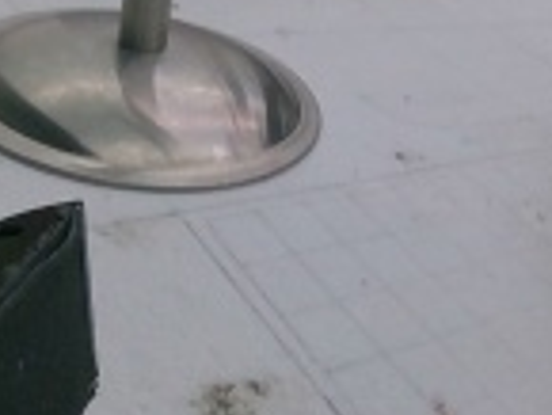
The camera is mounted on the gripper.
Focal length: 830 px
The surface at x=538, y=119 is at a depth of 39 centimeters.
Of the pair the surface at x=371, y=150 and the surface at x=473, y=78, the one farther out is the surface at x=473, y=78.
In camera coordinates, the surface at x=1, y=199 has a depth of 26 centimeters.
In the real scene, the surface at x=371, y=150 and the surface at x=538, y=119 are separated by 11 centimeters, point to point.
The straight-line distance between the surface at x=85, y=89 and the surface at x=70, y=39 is 4 centimeters.
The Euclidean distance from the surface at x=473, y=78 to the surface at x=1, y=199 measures 25 centimeters.
